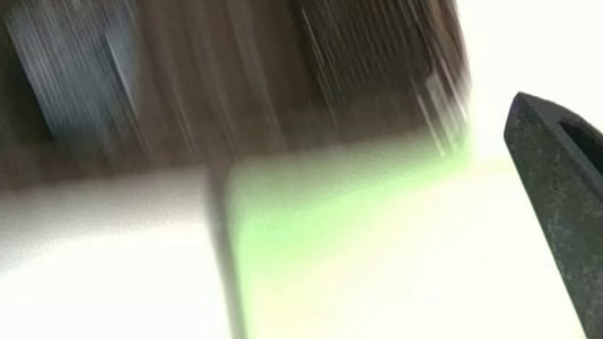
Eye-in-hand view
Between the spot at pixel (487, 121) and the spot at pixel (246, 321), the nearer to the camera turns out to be the spot at pixel (246, 321).
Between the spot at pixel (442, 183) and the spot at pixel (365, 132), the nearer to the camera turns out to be the spot at pixel (365, 132).
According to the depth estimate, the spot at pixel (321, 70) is 377 millimeters from the camera.
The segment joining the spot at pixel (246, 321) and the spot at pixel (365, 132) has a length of 118 millimeters.
